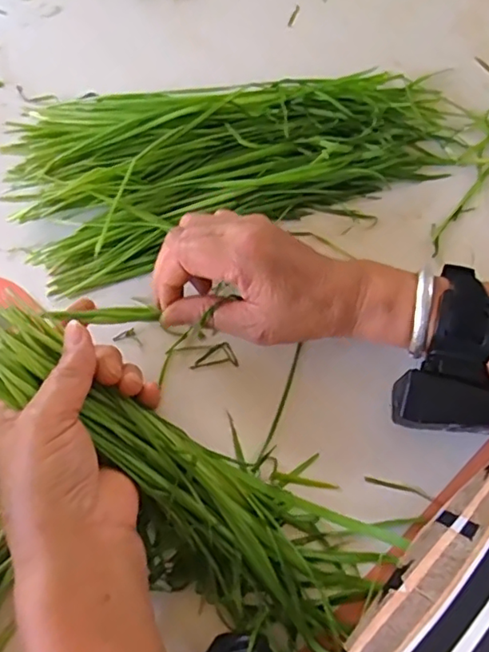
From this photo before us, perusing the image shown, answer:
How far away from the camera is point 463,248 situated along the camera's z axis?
1.339ft

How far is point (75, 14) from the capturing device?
51.5 cm

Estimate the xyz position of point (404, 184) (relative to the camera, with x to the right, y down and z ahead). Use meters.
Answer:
(0.125, -0.111, 0.424)

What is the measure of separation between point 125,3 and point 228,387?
38.2 cm

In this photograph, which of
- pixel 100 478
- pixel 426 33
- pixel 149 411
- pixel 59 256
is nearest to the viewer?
pixel 100 478

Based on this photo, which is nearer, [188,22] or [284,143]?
[284,143]

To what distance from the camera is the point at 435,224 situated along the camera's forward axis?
1.373 feet

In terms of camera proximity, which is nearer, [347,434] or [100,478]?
[100,478]

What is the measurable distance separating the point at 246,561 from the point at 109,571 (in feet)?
0.250

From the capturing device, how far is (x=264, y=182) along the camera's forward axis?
412 mm

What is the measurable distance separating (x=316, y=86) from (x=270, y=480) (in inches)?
11.49

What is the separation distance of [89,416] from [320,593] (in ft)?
0.521

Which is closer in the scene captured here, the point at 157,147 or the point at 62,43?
the point at 157,147

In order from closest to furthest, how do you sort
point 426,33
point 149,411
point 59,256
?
point 149,411 → point 59,256 → point 426,33

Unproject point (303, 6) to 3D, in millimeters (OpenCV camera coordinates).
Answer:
(56, -306, 516)

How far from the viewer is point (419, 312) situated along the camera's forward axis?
0.331 meters

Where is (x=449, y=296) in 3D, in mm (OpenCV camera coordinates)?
(123, -18, 329)

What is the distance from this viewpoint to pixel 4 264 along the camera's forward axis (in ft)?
1.382

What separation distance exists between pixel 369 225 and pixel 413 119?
0.099 meters

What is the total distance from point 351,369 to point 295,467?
2.87 inches

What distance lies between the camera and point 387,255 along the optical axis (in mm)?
413

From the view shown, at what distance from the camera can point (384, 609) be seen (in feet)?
0.826

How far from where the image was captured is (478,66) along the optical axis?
18.84 inches
